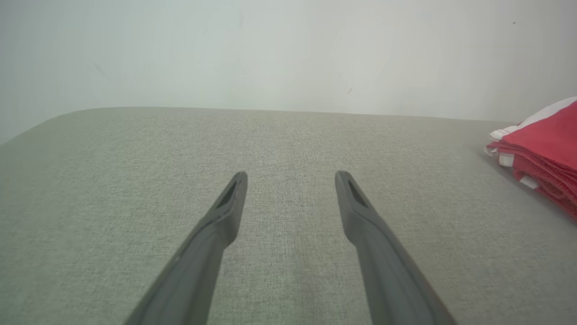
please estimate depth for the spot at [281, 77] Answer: roughly 54.0 centimeters
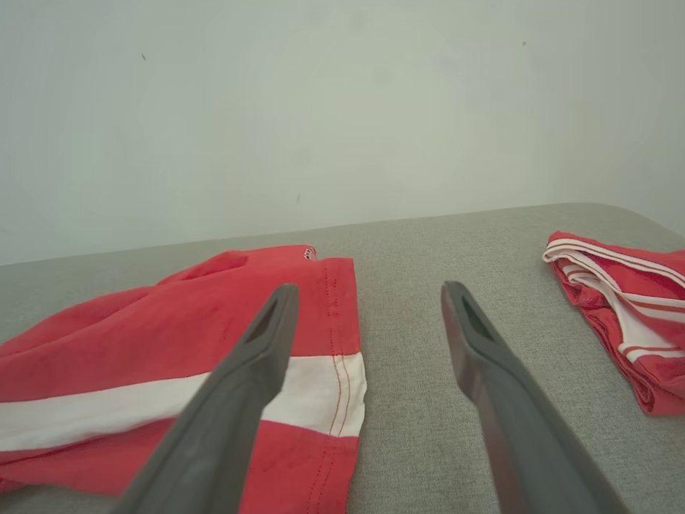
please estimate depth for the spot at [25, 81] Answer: roughly 62.7 centimeters
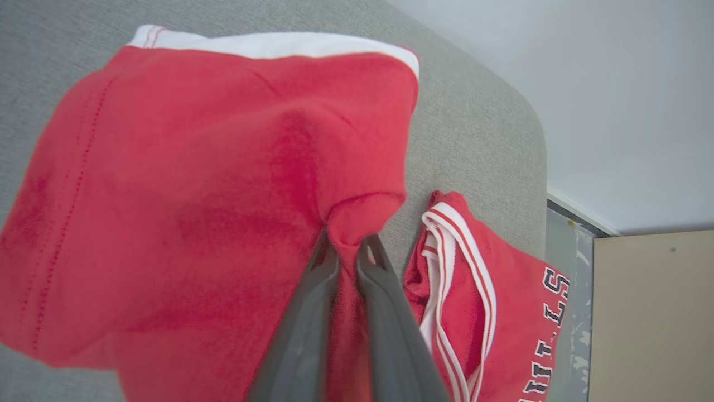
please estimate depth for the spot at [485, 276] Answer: roughly 21.6 centimeters
